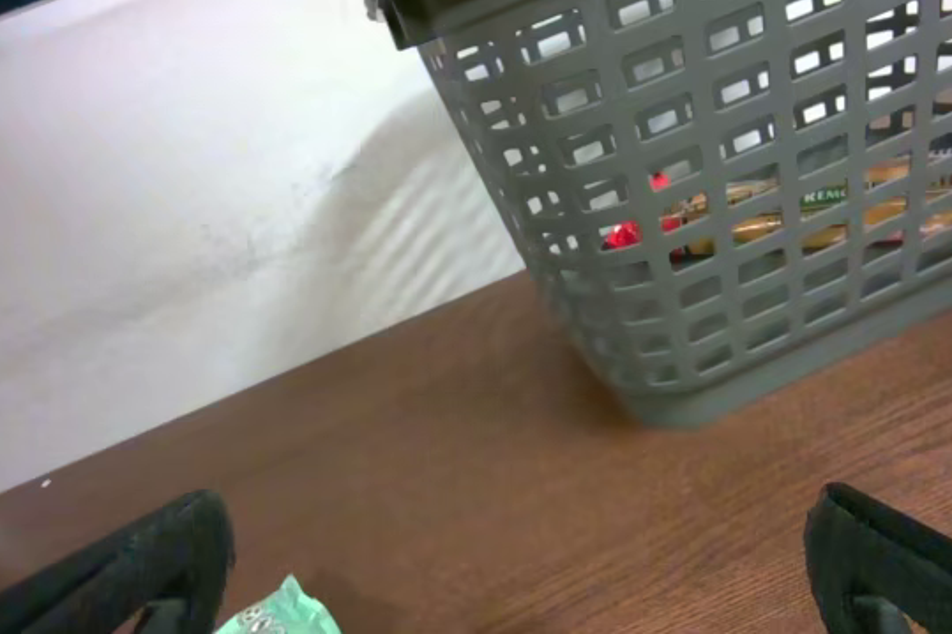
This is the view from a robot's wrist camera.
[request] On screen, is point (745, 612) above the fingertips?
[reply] No.
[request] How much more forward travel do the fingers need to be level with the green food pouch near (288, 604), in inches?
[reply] 5.4 inches.
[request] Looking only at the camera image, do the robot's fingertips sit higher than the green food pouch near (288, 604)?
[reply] Yes.
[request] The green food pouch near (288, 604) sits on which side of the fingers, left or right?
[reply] Left.
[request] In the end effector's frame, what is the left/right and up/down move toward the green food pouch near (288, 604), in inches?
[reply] 5.2 inches left, 8.0 inches down.
